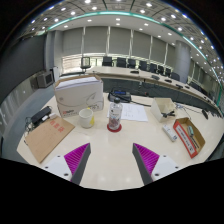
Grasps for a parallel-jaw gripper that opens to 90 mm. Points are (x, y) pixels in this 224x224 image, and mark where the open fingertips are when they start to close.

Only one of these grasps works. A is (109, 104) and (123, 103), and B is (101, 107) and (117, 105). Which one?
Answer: A

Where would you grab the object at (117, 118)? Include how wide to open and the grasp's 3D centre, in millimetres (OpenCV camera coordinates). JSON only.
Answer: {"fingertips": [[108, 105], [124, 103]], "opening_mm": 83, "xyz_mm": [21, -36, 433]}

